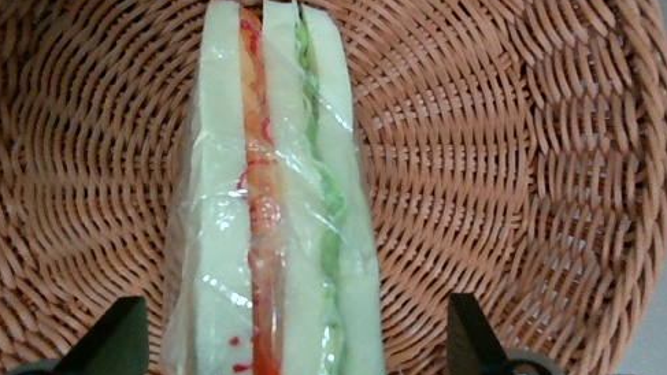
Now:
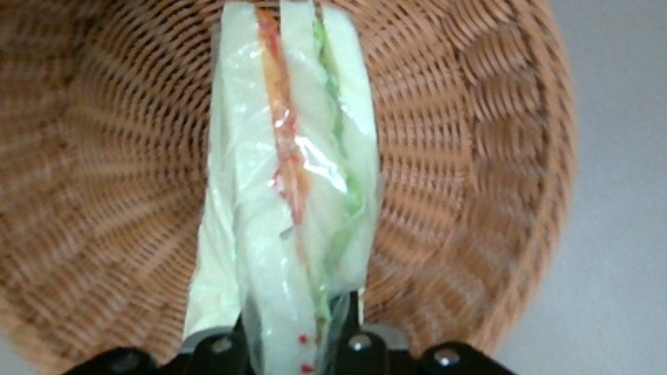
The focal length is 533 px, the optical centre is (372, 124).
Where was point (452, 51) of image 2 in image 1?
[519, 65]
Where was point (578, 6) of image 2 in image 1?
[664, 24]
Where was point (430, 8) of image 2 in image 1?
[498, 10]
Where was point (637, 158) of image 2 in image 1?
out of view
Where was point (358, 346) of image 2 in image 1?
on the gripper
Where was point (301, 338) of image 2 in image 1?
moved
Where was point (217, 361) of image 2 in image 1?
on the gripper
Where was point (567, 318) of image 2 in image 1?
out of view
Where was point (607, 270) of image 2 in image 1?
out of view
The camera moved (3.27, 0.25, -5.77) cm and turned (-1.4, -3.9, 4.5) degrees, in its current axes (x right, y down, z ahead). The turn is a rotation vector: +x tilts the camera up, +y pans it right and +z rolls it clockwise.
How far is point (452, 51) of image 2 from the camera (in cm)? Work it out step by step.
Same point in image 1: (519, 65)
Lens distortion: small
With the camera's turn undone = (519, 65) rotated by (1.4, 3.9, -4.5) degrees = (554, 37)
Disparity in x = 554 - 452 = 102 px
Pixels from centre = 554 - 372 = 182 px
Depth = (focal length * move right - pixels from centre * move ahead) / disparity = (533 * 3.27 - 182 * (-5.77)) / 102 = (1742.91 - (-1050.14)) / 102 = 2793.05 / 102 = 27.4 cm
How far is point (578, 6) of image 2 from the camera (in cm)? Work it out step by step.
Same point in image 1: (664, 24)
Lens distortion: small
With the camera's turn undone = (664, 24) rotated by (1.4, 3.9, -4.5) degrees = (705, -19)
Disparity in x = 705 - 578 = 127 px
Pixels from centre = 705 - 372 = 333 px
Depth = (focal length * move right - pixels from centre * move ahead) / disparity = (533 * 3.27 - 333 * (-5.77)) / 127 = (1742.91 - (-1921.41)) / 127 = 3664.32 / 127 = 28.9 cm
